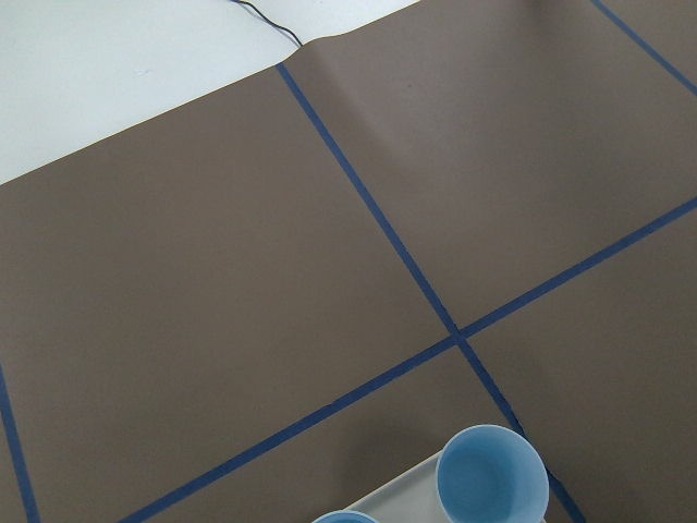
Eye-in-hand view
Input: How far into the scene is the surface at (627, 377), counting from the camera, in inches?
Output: around 17.8 in
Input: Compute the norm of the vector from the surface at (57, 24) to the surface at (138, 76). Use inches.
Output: around 7.9 in
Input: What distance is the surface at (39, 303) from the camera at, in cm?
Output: around 50.9 cm
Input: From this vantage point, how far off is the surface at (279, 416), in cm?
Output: around 45.3 cm
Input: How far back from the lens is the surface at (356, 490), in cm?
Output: around 42.5 cm
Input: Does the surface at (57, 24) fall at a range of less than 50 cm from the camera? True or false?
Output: false
